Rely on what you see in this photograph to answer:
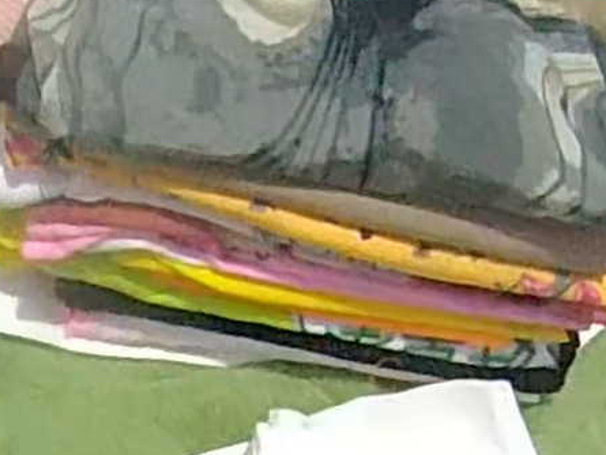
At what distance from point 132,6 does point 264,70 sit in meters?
0.06

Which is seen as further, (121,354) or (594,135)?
(121,354)

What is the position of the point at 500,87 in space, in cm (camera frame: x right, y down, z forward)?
(7.8, -5.6, 40.4)

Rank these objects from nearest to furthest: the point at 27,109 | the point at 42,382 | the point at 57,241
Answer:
the point at 27,109 < the point at 57,241 < the point at 42,382

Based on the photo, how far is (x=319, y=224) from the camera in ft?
1.40

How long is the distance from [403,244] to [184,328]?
5.43 inches

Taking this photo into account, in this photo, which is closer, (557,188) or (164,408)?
(557,188)

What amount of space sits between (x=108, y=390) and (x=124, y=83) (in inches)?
7.50

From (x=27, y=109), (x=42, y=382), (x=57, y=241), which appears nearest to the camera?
(x=27, y=109)

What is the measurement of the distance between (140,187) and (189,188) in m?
0.02

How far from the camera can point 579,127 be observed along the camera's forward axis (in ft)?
1.34

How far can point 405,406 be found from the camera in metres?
0.47

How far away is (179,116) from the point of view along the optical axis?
1.292 feet

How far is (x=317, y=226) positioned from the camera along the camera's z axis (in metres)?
0.43

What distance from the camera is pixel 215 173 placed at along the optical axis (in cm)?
40.6

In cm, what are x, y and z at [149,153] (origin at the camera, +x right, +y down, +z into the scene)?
(-6.2, -3.0, 40.2)

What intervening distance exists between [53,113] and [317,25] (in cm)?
11.2

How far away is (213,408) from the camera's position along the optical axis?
51.7 centimetres

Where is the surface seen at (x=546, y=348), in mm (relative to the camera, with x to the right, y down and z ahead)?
(117, 58, 495)

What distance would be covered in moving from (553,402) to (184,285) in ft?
0.69

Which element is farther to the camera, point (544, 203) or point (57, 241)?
point (57, 241)

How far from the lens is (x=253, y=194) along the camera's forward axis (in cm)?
41.4

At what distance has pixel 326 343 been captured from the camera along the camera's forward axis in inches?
19.51
